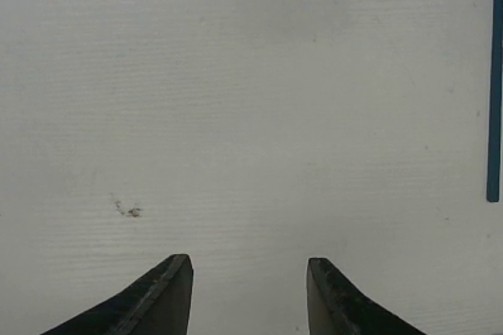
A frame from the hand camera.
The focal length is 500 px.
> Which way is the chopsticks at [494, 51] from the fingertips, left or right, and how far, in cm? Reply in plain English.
Relative to the jaws, the side-to-side position of the chopsticks at [494, 51] is 15 centimetres right.
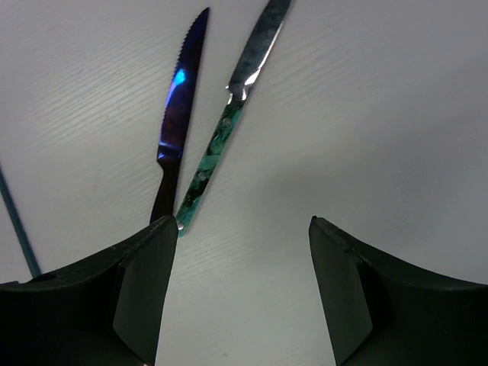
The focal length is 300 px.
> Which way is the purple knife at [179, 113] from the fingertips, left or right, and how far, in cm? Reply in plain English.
Relative to the jaws, the side-to-side position of the purple knife at [179, 113] is 5 centimetres left.
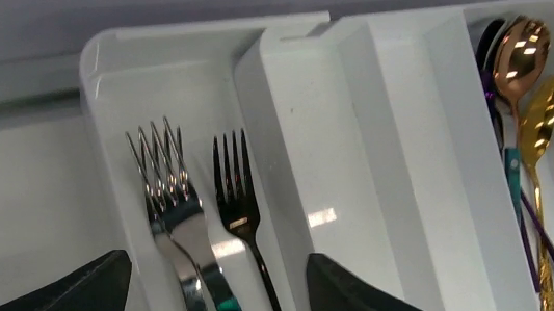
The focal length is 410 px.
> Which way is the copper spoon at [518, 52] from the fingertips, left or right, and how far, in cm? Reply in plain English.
Relative to the jaws, the side-to-side position of the copper spoon at [518, 52] is 21 centimetres right.
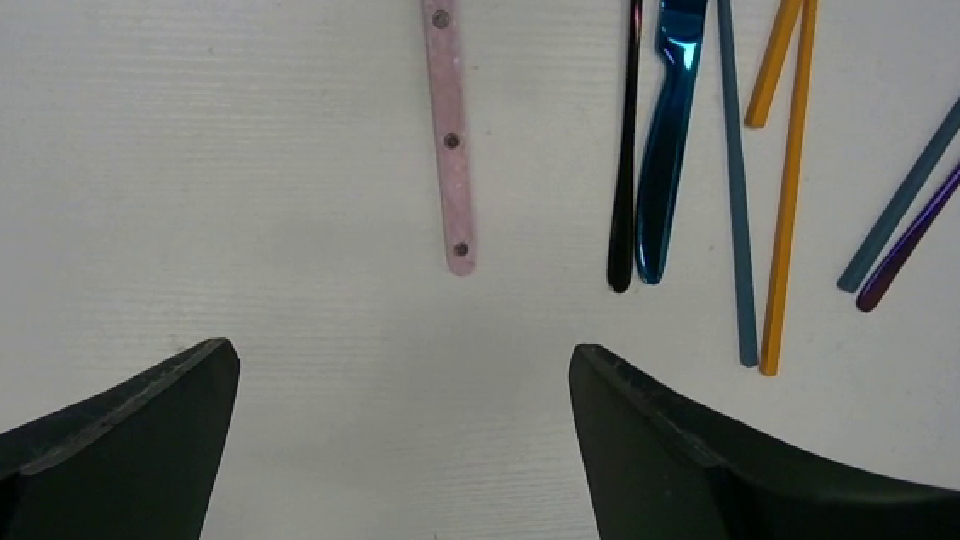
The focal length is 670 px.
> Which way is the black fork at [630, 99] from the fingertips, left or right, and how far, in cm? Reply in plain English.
Relative to the jaws, the side-to-side position of the black fork at [630, 99] is 9 centimetres right.
